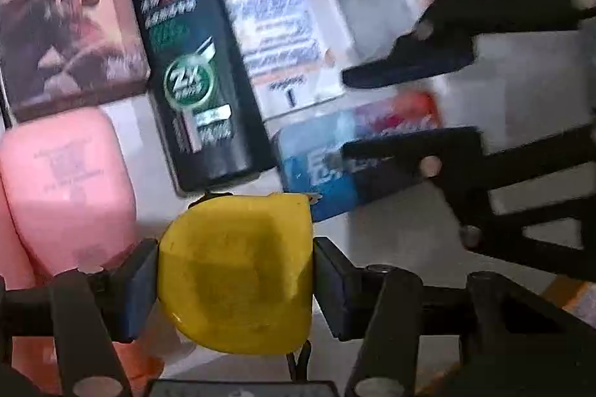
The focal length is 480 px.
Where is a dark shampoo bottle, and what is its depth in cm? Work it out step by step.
Pixel: (187, 27)
Opposite edges: (144, 46), (230, 20)
Size in the image = √((230 - 144)² + (46 - 20)²) = 90 px
Physical size ≈ 3.5 cm
Distance from the camera = focal length × physical size / size in the image = 480 × 3.5 / 90 = 18.7 cm
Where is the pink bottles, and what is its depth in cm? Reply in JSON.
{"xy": [64, 182], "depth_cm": 14.0}
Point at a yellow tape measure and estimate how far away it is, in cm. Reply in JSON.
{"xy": [238, 272], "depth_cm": 11.7}
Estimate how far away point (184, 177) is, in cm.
17.2
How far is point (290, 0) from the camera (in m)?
0.194
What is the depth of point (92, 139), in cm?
14.7
